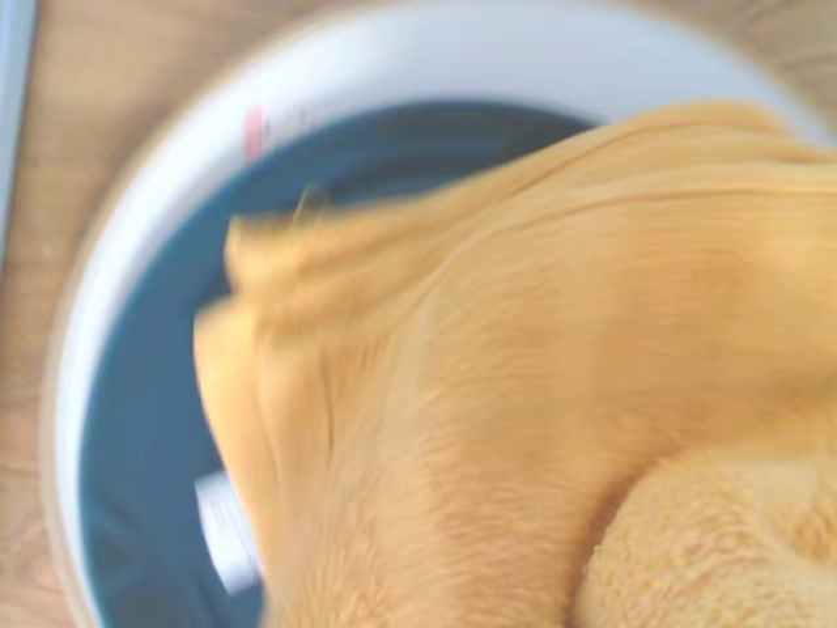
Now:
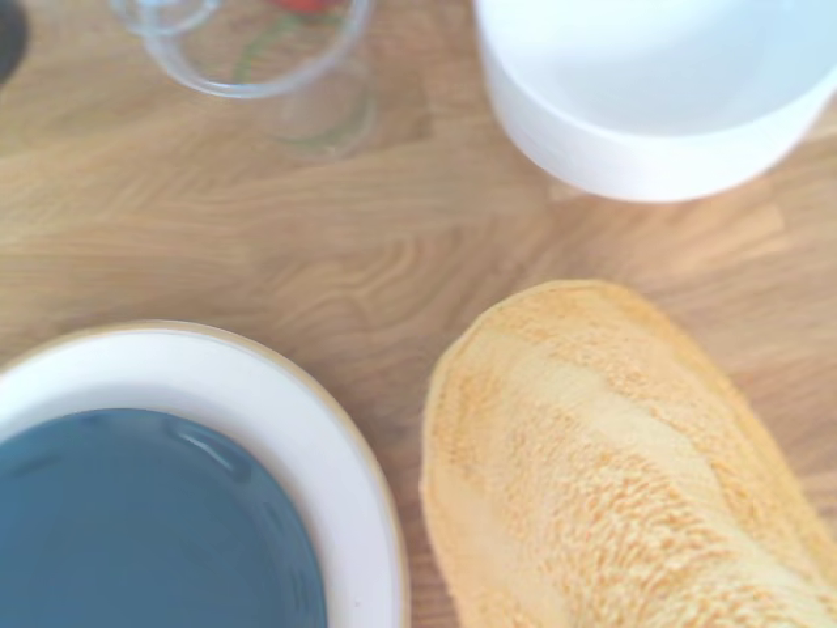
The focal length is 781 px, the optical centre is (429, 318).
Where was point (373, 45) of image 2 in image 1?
out of view
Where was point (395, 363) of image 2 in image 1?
out of view
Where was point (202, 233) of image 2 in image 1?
out of view
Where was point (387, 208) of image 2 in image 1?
out of view
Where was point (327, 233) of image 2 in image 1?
out of view
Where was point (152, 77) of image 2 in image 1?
out of view
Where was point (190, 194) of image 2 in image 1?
out of view
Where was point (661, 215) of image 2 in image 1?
out of view
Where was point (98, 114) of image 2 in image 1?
out of view
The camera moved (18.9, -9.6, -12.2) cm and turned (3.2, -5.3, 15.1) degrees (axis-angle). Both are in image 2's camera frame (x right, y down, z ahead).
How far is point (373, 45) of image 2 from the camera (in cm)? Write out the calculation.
Match in image 1: out of view, so can't triangulate
Depth by eye ≈ 41.7 cm
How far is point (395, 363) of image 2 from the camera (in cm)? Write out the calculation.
Match in image 1: out of view, so can't triangulate
Depth by eye ≈ 37.5 cm
